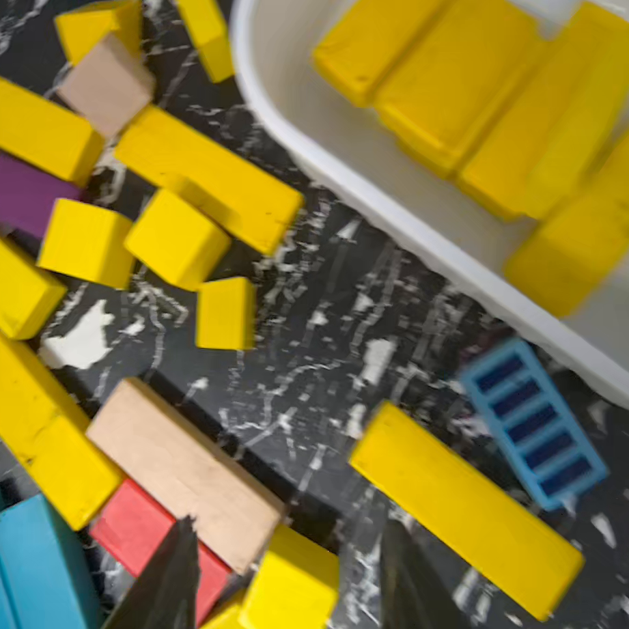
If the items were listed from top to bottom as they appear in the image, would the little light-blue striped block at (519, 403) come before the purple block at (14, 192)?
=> no
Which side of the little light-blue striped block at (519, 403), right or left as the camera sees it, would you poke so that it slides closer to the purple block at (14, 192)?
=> right
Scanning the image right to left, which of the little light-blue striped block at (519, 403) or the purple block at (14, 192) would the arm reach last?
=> the purple block
